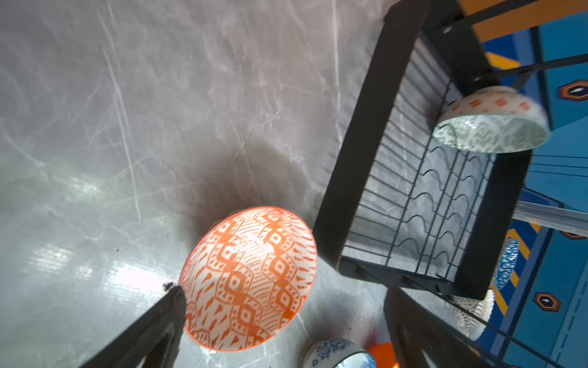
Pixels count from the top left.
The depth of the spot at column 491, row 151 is 31.6 centimetres.
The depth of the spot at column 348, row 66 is 24.1 centimetres.
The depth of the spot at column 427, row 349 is 7.1 centimetres.
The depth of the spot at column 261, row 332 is 18.9 centimetres.
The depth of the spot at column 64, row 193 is 14.7 centimetres.
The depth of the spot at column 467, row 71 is 27.7 centimetres.
